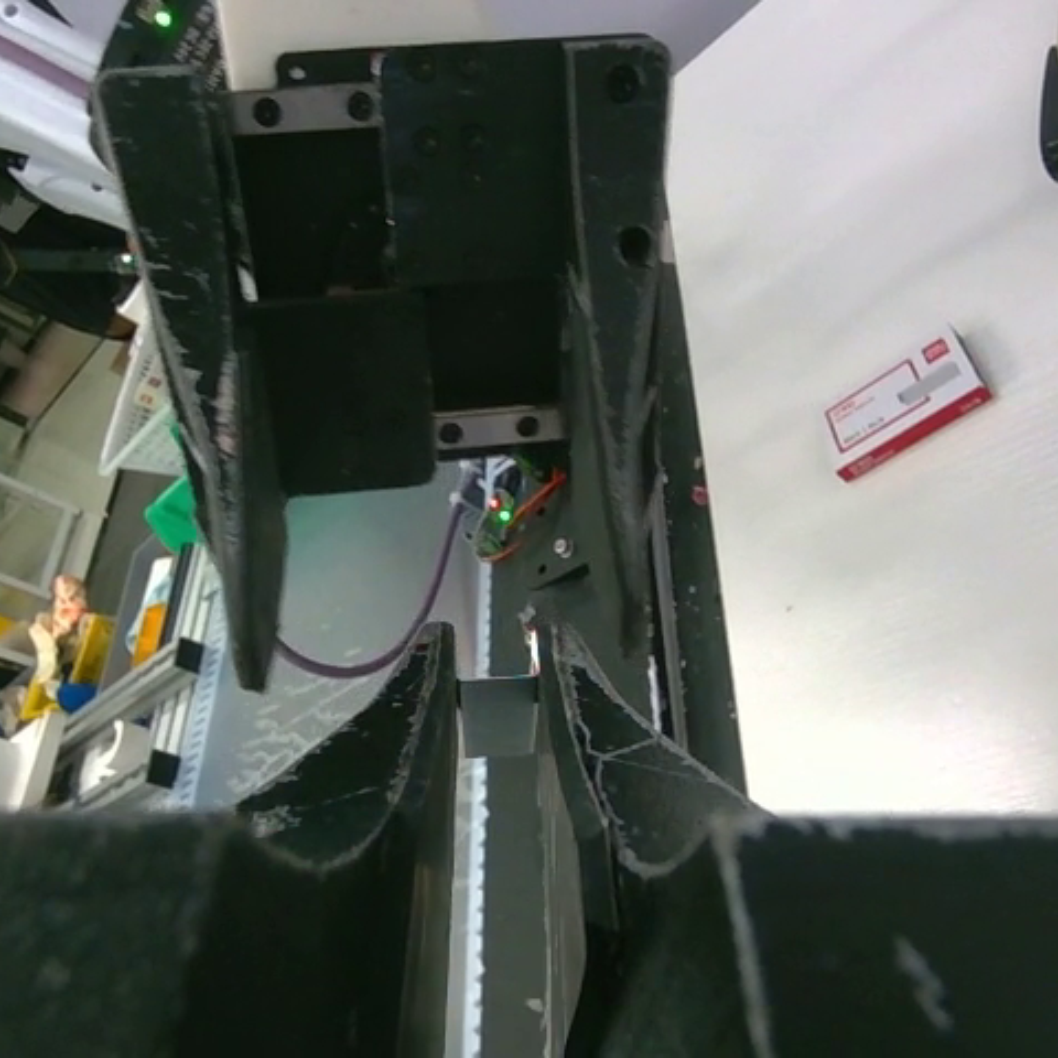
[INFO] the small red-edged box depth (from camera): 39.4 cm
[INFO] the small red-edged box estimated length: 6.3 cm
